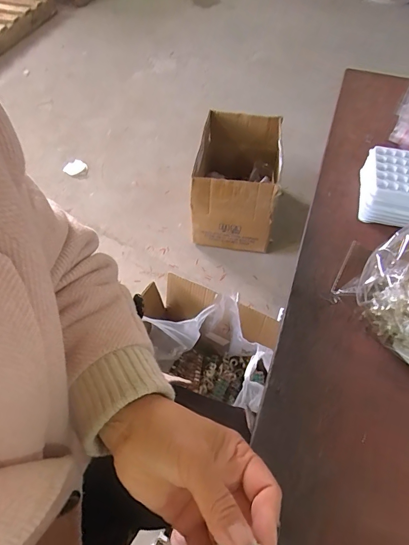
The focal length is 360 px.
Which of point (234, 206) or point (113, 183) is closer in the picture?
point (234, 206)

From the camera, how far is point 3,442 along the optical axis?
0.225 metres

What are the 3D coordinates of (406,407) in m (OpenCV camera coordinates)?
(0.178, 0.118, 0.314)

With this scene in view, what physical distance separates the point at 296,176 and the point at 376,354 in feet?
4.353

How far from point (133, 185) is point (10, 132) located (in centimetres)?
134.6

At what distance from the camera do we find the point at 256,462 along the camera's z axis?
10.05 inches

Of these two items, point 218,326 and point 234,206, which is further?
point 234,206

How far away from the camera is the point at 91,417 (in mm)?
271

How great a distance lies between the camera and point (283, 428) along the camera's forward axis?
301 millimetres

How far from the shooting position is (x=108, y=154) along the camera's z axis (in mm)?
1689

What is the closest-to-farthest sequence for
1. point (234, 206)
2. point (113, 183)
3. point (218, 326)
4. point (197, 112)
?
point (218, 326)
point (234, 206)
point (113, 183)
point (197, 112)

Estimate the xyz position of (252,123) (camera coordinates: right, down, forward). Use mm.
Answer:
(179, -553, 1311)

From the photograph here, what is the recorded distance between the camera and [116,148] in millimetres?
1706

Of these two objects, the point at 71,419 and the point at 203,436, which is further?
the point at 71,419

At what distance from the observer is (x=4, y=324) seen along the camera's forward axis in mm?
223

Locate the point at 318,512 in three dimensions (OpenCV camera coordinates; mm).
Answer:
(86, 181, 274)

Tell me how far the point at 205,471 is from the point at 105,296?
17.8 cm

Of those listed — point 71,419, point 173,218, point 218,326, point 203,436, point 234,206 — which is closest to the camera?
point 203,436

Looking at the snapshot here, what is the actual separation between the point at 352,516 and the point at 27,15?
2.910 m

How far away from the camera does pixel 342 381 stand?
0.325 m

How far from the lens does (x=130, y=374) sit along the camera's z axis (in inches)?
11.14

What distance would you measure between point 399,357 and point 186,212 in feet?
3.660

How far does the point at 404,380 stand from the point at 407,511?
10.2 centimetres
